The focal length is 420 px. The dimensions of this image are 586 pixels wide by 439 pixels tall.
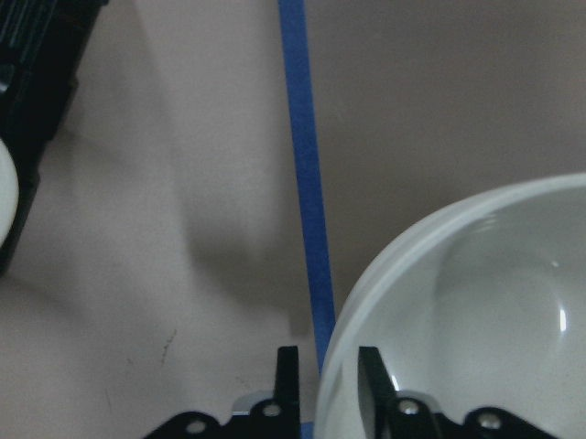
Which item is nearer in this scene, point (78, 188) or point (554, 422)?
point (78, 188)

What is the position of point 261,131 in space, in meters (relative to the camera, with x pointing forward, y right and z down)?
(0.173, -0.014, -0.037)

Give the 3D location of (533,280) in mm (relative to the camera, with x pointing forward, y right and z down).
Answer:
(185, 104, 26)

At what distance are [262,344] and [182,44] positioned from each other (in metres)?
0.130

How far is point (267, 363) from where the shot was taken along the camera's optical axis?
192mm

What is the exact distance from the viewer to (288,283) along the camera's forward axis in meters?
0.185

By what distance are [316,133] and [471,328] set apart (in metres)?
0.110

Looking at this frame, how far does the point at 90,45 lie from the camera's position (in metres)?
0.164

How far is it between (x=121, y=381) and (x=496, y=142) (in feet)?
0.637

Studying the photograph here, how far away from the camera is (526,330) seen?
0.189 m

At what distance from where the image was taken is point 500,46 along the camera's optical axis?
17.1cm

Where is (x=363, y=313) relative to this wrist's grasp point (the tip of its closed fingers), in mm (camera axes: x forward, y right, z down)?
(7, 14, -21)

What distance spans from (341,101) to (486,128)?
6.2 centimetres

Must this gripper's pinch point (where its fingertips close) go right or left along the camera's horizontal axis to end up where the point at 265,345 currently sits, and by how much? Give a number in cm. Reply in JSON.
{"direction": "left", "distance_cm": 2.6}

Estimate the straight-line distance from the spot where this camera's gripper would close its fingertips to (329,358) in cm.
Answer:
0.5

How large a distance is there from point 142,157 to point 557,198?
0.551ft

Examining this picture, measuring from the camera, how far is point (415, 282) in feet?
0.593

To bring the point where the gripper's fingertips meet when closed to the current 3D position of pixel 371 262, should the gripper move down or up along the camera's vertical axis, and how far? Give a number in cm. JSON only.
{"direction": "up", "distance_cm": 4.0}

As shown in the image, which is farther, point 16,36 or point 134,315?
point 134,315

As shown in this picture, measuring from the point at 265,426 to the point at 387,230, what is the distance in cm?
10.2

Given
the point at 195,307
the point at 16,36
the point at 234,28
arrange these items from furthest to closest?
the point at 195,307
the point at 234,28
the point at 16,36

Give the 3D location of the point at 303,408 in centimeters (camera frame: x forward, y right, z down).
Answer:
(19.7, 0.4, 8.7)

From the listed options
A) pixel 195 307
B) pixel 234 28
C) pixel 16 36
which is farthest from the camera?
pixel 195 307

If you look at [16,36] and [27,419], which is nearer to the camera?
[16,36]

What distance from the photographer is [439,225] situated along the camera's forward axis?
0.173 meters

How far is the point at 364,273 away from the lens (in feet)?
0.599

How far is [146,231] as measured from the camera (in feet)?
0.586
